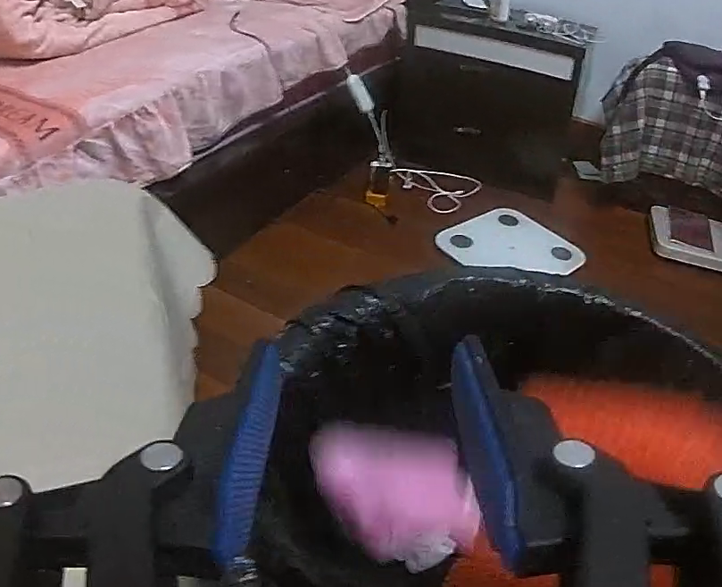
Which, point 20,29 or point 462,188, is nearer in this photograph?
point 20,29

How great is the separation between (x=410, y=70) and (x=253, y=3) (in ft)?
1.62

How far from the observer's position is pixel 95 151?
0.80 meters

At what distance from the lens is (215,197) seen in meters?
1.10

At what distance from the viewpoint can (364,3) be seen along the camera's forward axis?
141.7cm

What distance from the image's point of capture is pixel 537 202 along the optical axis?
1.47 meters

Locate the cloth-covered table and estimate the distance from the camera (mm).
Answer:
[9, 281], 351 mm

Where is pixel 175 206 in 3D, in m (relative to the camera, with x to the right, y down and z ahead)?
(-0.356, -0.159, 0.996)

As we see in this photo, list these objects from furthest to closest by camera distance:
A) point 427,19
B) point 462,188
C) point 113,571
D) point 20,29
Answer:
point 462,188
point 427,19
point 20,29
point 113,571

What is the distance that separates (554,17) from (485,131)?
49.1 cm

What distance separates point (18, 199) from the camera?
43.0 centimetres

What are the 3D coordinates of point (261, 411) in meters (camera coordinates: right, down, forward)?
(-0.020, 0.024, 0.106)

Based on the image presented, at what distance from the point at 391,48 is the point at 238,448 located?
164.8 cm

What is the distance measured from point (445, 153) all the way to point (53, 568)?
156.9 cm

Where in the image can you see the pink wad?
(393,487)

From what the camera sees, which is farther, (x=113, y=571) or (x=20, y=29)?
(x=20, y=29)

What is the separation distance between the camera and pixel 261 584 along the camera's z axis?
18.5 cm

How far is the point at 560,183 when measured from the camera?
157.7cm

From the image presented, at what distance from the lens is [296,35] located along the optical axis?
119.0 cm
